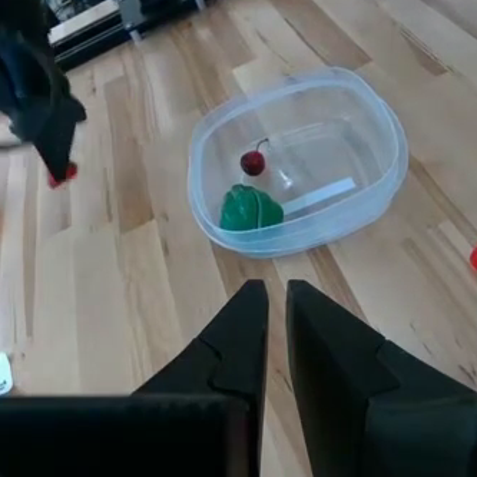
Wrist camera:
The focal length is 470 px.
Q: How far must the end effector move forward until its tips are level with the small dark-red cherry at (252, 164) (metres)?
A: 0.308
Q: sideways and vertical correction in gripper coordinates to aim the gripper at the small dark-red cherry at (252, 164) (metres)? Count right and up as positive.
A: -0.001, -0.036
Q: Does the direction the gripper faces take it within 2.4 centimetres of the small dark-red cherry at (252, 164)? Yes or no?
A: no
